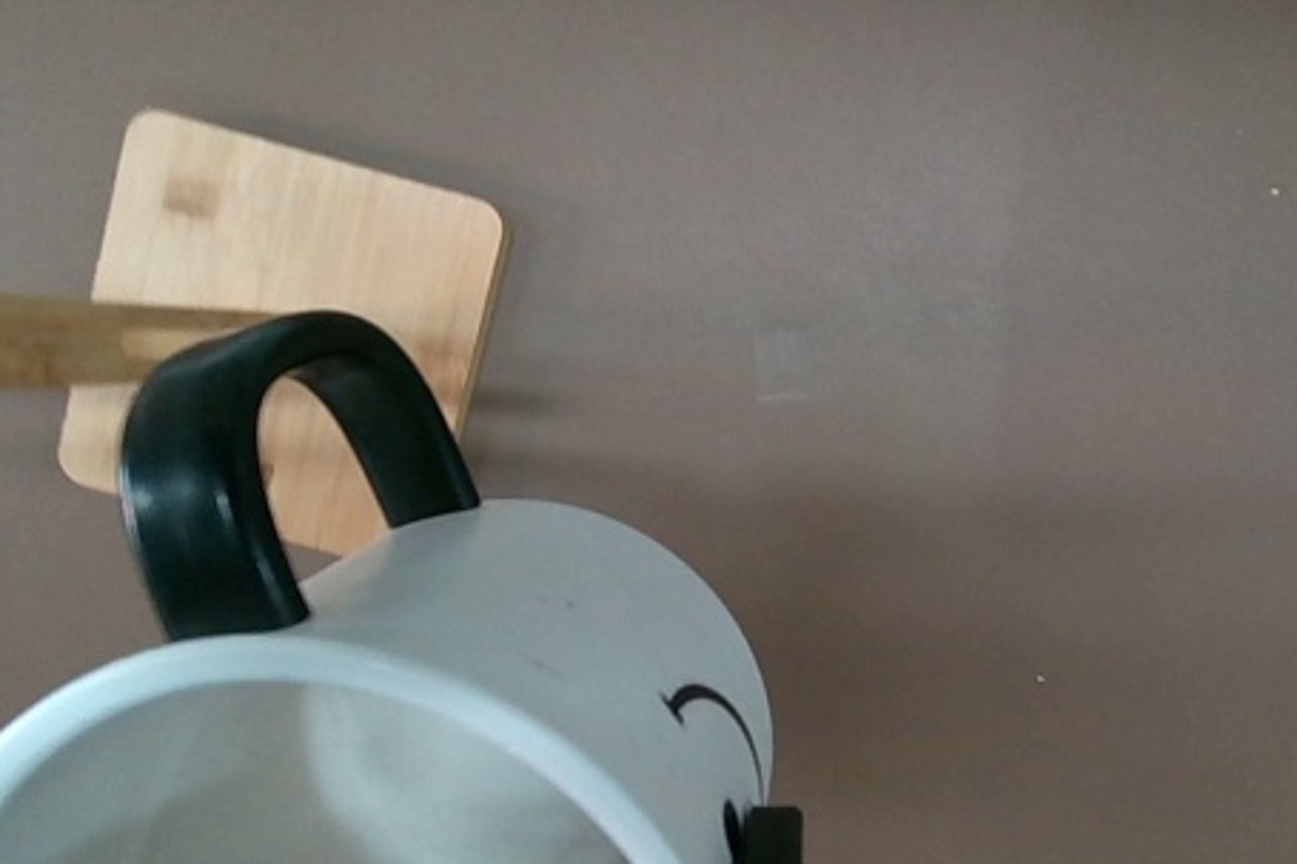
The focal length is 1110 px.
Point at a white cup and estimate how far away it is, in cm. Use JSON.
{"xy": [503, 739], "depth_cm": 11.7}
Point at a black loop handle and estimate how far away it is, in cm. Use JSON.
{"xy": [192, 486], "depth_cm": 11.8}
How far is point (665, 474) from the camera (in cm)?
47.1
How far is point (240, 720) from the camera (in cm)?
16.6
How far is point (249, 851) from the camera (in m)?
0.170
